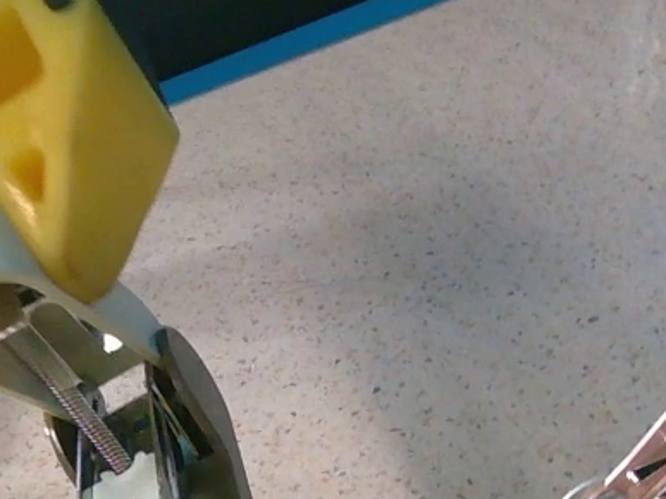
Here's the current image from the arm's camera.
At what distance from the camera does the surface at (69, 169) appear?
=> around 3.4 in
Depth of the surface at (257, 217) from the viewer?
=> around 17.3 in
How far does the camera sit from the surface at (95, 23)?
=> around 3.5 in
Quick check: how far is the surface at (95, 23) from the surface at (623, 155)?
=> around 14.8 in
